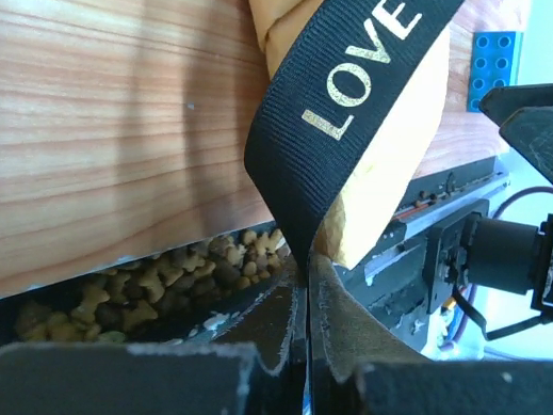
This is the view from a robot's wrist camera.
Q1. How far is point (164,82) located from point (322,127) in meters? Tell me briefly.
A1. Best guess: 0.040 m.

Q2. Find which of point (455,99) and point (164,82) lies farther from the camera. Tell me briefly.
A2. Point (455,99), I'd say.

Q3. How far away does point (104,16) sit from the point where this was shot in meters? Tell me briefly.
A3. Looks like 0.100 m.

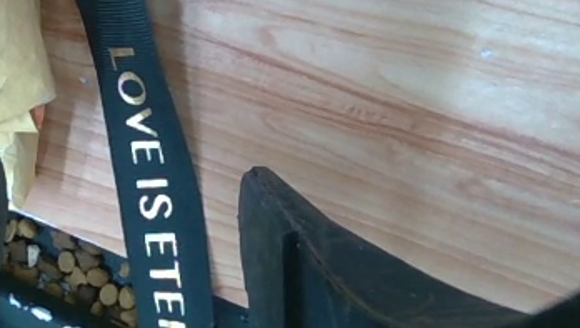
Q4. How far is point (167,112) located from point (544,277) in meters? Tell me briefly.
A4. Best guess: 0.100 m.

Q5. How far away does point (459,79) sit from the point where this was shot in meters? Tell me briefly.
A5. Looks like 0.180 m.

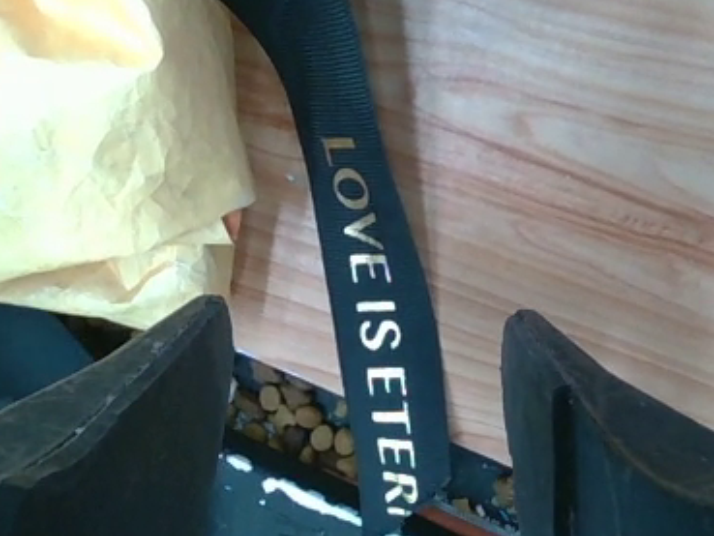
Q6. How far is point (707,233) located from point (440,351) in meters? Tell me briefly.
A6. Best guess: 0.062 m.

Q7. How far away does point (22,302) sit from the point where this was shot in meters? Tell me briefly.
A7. Looks like 0.191 m.

